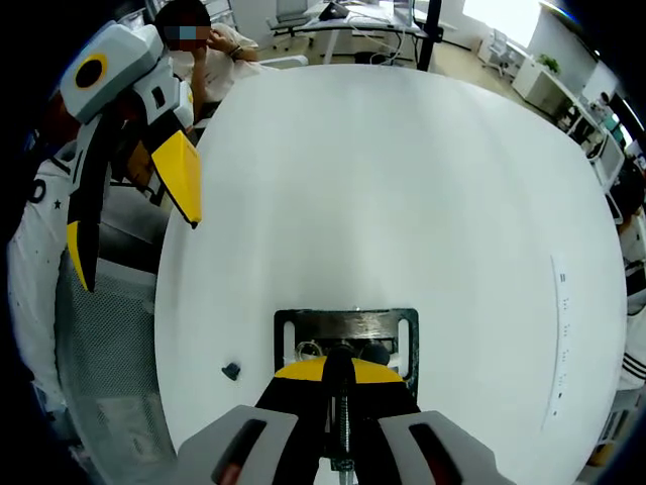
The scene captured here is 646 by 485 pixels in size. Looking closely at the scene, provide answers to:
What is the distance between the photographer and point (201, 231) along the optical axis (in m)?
0.231

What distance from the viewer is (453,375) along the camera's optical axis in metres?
0.174

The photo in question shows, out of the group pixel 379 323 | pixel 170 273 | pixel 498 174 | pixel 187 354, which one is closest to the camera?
pixel 379 323

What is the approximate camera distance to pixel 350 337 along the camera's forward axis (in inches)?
5.92

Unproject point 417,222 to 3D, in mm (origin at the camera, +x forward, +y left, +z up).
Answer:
(222, -92, 38)

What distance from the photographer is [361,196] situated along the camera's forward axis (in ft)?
0.765

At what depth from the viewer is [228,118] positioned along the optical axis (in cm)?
29.5

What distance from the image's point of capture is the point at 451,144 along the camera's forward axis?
0.839ft

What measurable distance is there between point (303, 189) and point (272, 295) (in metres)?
0.125

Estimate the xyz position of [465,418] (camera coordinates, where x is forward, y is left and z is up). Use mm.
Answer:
(156, -149, -184)

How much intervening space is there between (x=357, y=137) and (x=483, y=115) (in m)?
0.302

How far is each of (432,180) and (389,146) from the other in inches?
2.94

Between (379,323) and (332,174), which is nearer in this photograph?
(379,323)

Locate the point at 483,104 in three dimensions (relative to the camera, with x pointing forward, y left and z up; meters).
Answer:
(0.298, -0.336, 0.342)

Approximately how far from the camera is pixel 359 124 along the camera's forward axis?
0.882 ft

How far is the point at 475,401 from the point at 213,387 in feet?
0.972

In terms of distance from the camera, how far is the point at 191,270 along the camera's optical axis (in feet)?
0.714

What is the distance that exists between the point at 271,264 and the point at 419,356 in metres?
0.177

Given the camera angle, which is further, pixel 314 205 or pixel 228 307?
pixel 314 205

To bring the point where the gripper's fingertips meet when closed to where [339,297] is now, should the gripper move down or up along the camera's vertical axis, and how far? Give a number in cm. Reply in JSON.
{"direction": "up", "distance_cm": 2.3}

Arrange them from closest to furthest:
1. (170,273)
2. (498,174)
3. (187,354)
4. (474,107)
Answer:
1. (187,354)
2. (170,273)
3. (498,174)
4. (474,107)

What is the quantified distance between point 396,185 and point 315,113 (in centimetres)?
17.9

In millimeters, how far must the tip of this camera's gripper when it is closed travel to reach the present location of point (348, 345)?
23

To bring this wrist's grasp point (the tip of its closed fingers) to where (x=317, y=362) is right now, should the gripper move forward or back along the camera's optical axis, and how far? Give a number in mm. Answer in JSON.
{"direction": "back", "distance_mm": 26}

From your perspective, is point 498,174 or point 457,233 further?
point 498,174

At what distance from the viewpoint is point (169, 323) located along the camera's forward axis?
0.200 meters

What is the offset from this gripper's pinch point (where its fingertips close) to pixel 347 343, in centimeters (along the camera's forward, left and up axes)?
(2.4, -0.6, -0.2)
